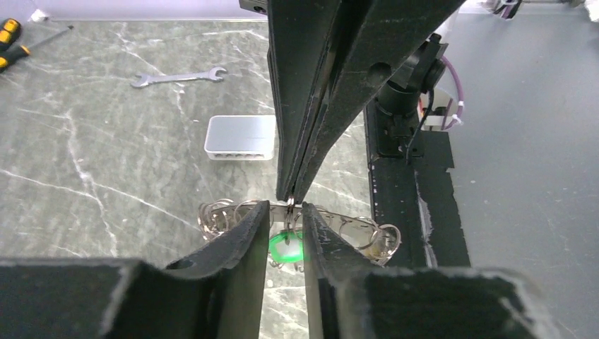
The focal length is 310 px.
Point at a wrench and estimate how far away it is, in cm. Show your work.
Pixel: (148, 79)
Edges: (137, 80), (216, 74)
Apparent size = sqrt((216 - 137)^2 + (80 - 74)^2) = 79 px
Actual size: about 14.6 cm
Depth = focal length * actual size / apparent size = 310 * 14.6 / 79 = 57.3 cm
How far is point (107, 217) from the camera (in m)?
0.43
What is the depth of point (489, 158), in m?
0.46
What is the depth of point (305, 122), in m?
0.12
